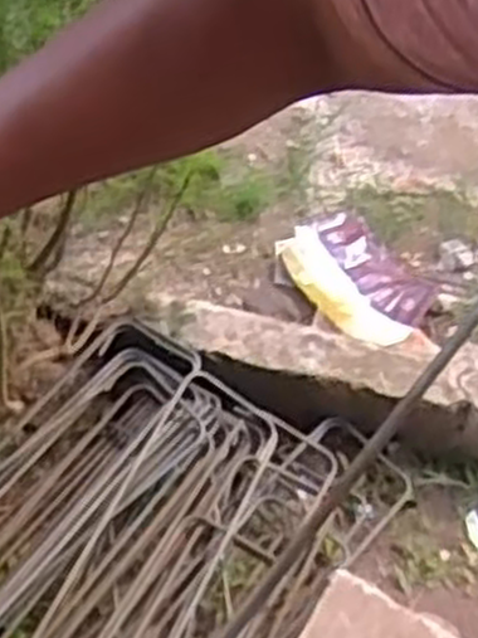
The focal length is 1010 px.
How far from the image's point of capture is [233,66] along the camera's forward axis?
0.451m

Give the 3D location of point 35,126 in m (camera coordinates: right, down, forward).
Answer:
(-0.097, -0.092, 0.472)

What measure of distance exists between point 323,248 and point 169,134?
1.233 meters

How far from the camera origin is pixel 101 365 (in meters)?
1.454

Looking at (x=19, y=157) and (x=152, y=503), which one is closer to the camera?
(x=19, y=157)

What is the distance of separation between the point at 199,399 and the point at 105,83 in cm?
101.9

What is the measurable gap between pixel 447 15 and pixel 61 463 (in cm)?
117.5

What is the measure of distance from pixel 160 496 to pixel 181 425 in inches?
3.89

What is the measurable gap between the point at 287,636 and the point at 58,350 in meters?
0.491

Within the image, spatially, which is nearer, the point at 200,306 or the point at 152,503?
the point at 152,503

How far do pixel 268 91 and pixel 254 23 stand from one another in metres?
0.039

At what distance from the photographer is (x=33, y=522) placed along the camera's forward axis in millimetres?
1416

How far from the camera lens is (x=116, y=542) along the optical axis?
1.375 metres

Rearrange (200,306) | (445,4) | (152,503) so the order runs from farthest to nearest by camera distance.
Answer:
(200,306), (152,503), (445,4)

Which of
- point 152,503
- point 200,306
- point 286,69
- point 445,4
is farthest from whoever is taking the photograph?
point 200,306

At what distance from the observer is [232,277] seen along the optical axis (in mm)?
1638

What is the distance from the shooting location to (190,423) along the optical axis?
4.720 ft

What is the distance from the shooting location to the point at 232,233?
65.77 inches

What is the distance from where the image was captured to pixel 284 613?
1385 mm

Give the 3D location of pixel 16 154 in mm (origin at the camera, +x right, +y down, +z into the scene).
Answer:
(-107, -80, 479)

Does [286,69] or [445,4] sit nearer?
[445,4]

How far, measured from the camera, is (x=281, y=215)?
1.738 meters

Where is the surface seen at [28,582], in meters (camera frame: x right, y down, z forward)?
(-0.266, 0.327, 1.330)
